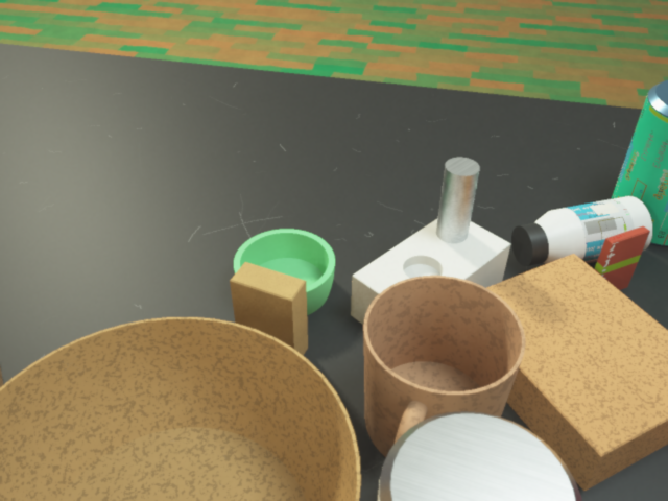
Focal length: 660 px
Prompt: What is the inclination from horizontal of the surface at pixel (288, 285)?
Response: 0 degrees

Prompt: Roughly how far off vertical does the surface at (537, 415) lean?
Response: 0 degrees

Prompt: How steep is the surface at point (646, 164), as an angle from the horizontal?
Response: 90 degrees

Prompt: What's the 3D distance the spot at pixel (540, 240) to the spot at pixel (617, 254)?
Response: 5.1 cm

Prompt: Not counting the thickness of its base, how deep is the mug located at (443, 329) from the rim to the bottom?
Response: 6.9 cm

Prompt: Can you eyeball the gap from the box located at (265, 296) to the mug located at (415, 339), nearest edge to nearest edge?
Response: 4.8 cm

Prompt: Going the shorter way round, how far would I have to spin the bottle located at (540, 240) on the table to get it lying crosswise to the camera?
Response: 16 degrees

